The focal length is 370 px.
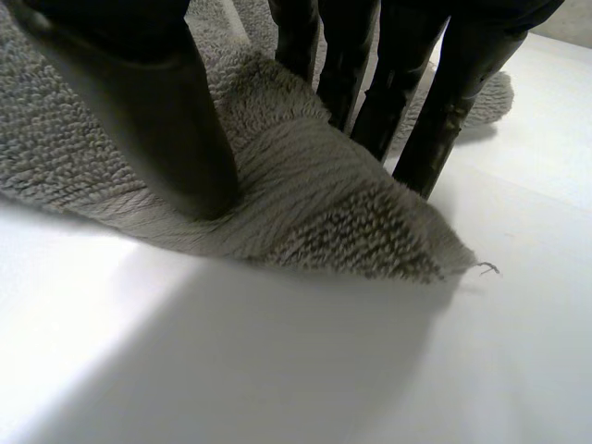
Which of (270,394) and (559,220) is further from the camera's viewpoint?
(559,220)

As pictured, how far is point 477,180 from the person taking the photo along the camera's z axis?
0.300 meters

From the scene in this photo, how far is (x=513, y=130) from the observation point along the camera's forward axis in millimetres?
352

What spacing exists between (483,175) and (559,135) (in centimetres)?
12.3

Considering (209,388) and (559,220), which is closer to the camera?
(209,388)

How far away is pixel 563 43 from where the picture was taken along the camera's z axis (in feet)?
1.793

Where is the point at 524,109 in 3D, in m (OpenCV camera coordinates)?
(0.245, -0.116, 0.383)

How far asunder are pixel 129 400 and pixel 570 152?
0.404m

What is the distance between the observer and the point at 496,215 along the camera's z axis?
0.913ft

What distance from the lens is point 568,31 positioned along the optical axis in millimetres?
553

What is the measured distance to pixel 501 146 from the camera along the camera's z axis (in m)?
0.333

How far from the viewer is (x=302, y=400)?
6.98 inches

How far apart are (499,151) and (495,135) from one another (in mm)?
24

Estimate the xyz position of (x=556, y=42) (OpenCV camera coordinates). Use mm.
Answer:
(401, -269, 550)

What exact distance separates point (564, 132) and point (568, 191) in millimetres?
95

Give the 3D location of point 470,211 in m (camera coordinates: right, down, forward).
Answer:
(0.136, -0.006, 0.278)

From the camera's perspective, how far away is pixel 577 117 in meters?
0.381

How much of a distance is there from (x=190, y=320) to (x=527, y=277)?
21.8cm

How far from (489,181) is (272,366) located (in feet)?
0.768

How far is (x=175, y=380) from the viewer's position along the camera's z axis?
177 mm
